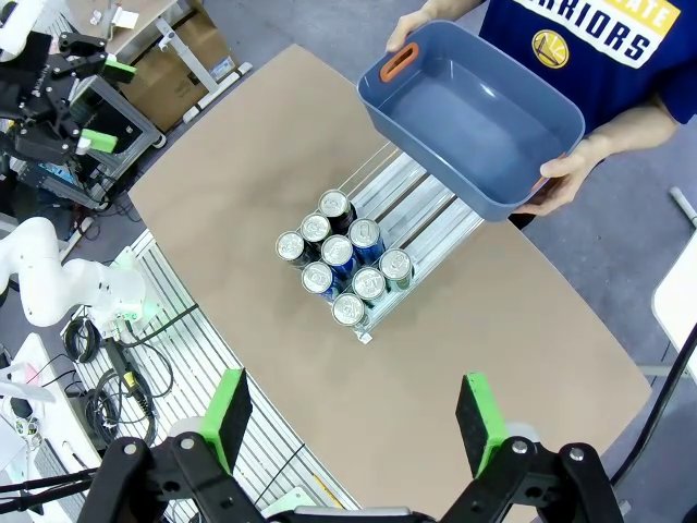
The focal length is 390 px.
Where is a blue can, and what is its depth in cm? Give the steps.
Position in the image: (338, 250)
Edge pixels: (330, 266), (352, 245)
Span in pixels = sqrt((352 - 330)^2 + (266 - 245)^2) = 30 px
True span ≈ 4.9 cm
Distance = focal length * true span / span in pixels = 390 * 4.9 / 30 = 63.7 cm
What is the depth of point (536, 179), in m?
0.502
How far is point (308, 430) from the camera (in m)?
0.728
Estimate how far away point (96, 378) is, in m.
0.974
